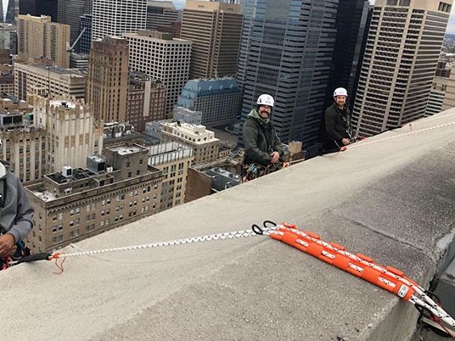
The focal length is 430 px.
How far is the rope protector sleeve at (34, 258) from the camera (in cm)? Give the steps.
Edges: (17, 259), (51, 256)
Real span ~ 21.6 cm
Span in pixels = sqrt((51 - 17)**2 + (259 - 256)**2) = 34 px
Distance = focal length * real span / span in pixels = 430 * 21.6 / 34 = 273.2 cm
